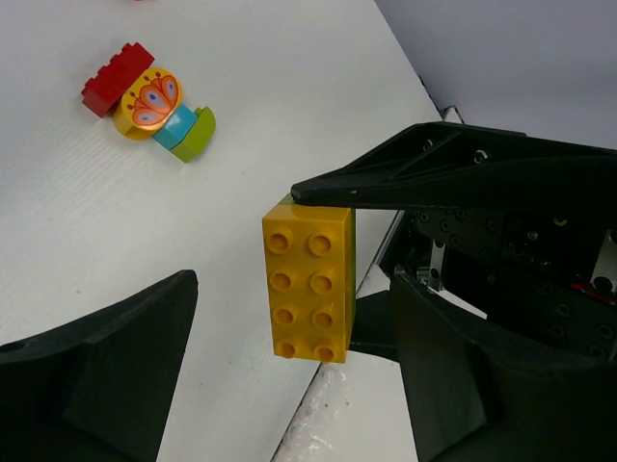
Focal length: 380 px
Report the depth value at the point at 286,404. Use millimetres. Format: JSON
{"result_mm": 419}

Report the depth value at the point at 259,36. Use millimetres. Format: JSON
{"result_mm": 440}

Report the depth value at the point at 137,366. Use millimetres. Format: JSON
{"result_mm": 98}

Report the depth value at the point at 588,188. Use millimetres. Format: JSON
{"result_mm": 119}

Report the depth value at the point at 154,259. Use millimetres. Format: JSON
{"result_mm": 340}

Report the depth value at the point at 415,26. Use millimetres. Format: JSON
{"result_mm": 641}

